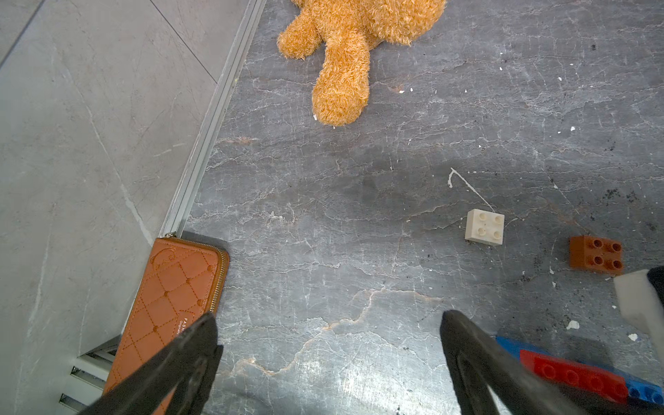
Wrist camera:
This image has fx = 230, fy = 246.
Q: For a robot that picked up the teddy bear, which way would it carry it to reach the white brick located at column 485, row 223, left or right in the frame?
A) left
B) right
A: B
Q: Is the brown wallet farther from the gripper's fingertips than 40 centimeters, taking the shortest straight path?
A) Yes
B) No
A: B
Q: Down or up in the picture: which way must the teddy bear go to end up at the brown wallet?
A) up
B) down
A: B
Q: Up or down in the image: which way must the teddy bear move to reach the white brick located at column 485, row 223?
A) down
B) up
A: A
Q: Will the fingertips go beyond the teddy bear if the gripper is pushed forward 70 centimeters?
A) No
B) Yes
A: B
